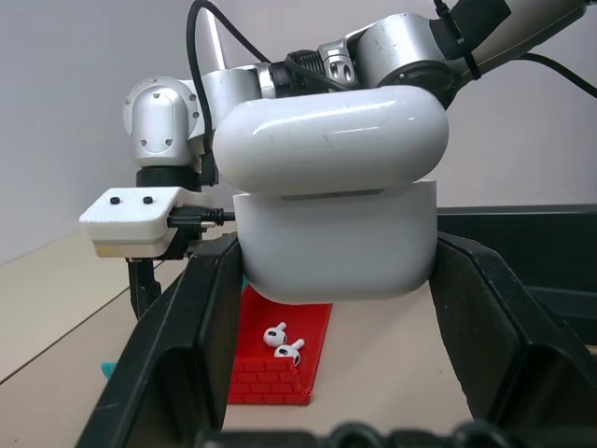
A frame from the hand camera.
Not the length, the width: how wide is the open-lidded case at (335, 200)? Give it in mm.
~47mm.

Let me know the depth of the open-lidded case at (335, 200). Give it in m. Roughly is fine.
~0.08m.

